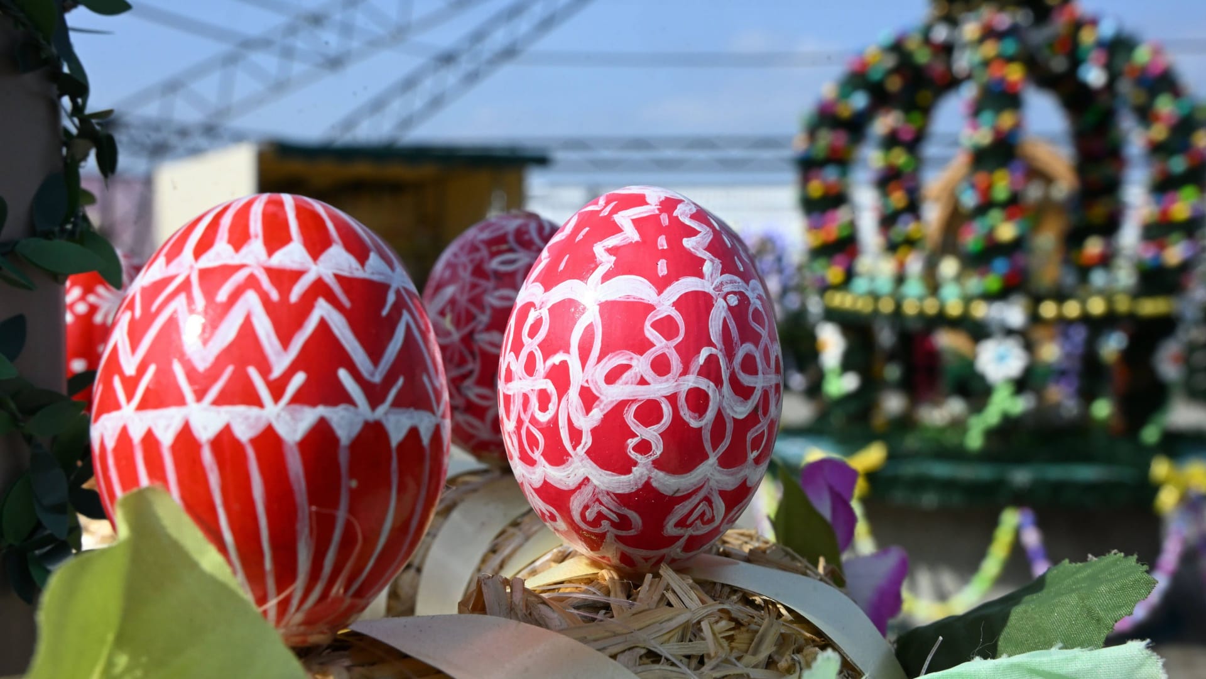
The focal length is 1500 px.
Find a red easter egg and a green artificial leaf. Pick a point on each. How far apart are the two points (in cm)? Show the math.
Red easter egg: at (280, 403), depth ~ 21.1 cm
Green artificial leaf: at (1034, 617), depth ~ 24.4 cm
Gap across the image ~ 12.1 cm
Depth gap = 24.4 - 21.1 = 3.3 cm
Straight-line distance = sqrt(gap across the image**2 + depth gap**2) = sqrt(12.1**2 + 3.3**2) = 12.5 cm
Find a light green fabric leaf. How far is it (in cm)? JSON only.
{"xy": [154, 607], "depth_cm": 18.3}
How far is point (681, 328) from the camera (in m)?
0.246
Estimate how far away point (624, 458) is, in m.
0.245
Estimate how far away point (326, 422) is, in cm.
21.2
